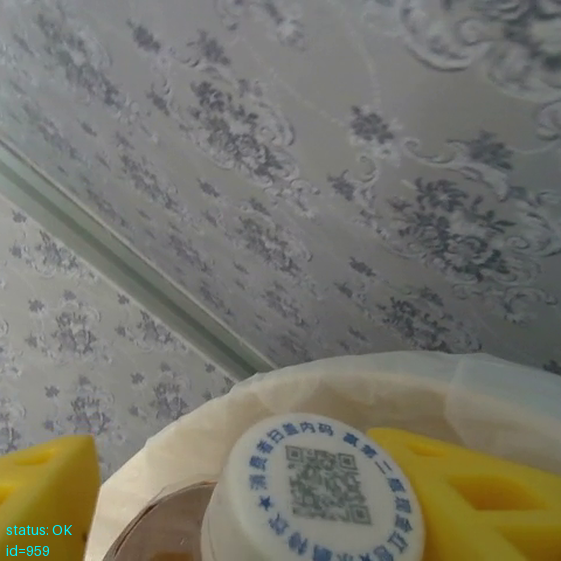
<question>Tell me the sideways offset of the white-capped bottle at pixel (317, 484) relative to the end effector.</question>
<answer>1.2 centimeters right</answer>
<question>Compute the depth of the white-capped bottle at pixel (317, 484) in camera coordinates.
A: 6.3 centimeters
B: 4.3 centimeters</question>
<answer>A</answer>
